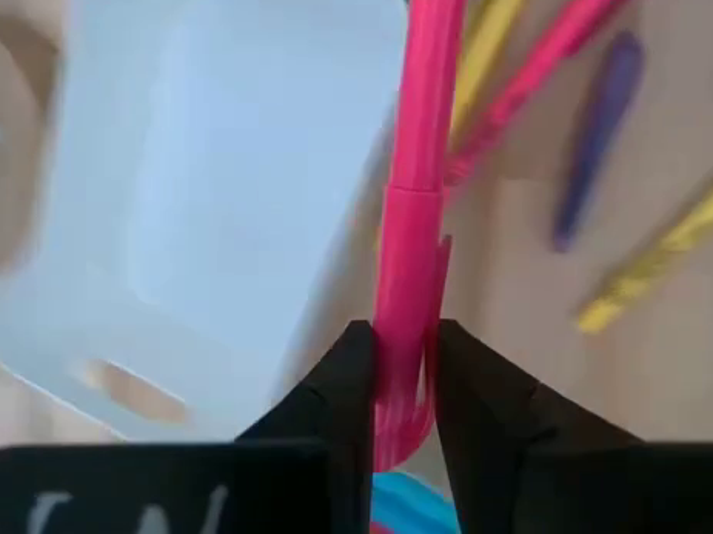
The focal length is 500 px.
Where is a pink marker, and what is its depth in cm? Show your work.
Pixel: (413, 257)
Endpoints: (384, 222), (439, 227)
Span in the image = √((439 - 384)² + (227 - 222)²) = 55 px
Physical span ≈ 1.0 cm
Depth = focal length × physical span / span in the image = 500 × 1.0 / 55 = 9.1 cm
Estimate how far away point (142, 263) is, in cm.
27.3
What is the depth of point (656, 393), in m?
0.22
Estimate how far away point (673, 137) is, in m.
0.20
